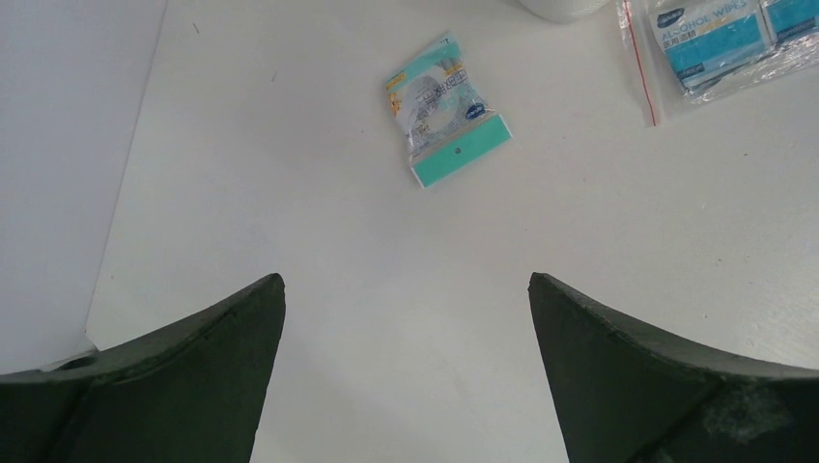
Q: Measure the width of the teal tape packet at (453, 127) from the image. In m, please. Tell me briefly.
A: Somewhere near 0.061 metres.
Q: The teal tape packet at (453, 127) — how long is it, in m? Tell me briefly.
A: Approximately 0.089 metres.
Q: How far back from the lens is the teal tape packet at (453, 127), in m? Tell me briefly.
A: Approximately 0.312 metres.
